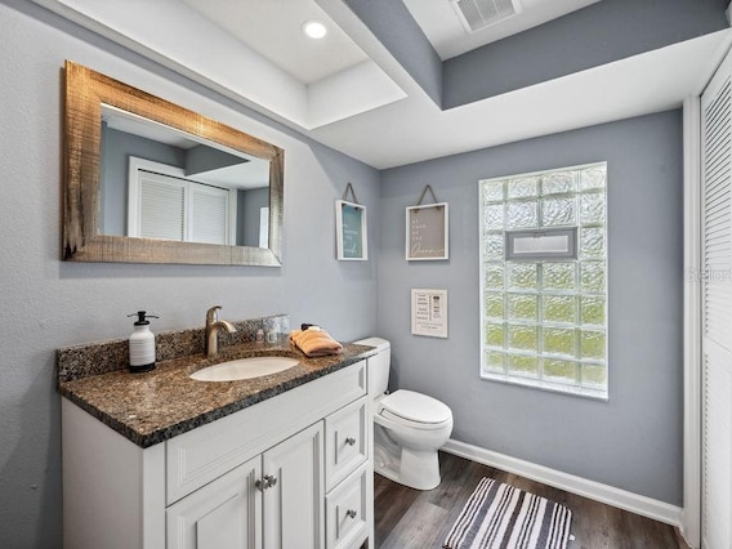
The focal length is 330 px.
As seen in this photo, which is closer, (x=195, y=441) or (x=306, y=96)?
(x=195, y=441)

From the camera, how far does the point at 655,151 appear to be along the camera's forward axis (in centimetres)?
182

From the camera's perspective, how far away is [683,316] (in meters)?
1.73

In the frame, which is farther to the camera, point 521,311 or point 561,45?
point 521,311

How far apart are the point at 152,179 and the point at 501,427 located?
2.40 meters

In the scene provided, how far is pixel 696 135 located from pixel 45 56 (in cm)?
263

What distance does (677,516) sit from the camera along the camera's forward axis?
1756 millimetres

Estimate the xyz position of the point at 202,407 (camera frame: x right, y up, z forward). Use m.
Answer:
(-0.42, -0.34, 0.84)

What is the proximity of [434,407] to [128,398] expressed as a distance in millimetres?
1655

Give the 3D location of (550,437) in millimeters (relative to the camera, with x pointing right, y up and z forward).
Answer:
(1107, -986, 2073)

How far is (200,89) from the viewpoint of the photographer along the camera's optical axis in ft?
4.70

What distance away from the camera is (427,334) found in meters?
2.47

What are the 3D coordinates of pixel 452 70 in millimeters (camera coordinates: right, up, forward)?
(439, 1048, 1735)

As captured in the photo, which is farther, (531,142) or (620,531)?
(531,142)

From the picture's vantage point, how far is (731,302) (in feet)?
4.33

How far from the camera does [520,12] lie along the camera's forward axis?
1467 millimetres

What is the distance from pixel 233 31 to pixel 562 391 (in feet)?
8.43

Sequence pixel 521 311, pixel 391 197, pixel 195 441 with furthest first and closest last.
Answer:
1. pixel 391 197
2. pixel 521 311
3. pixel 195 441

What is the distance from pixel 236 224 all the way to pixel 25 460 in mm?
1102

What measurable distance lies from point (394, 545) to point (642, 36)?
93.3 inches

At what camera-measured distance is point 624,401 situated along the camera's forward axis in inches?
74.6

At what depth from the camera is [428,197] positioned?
250 cm

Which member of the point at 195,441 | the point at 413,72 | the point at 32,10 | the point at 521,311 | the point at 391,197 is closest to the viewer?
the point at 195,441
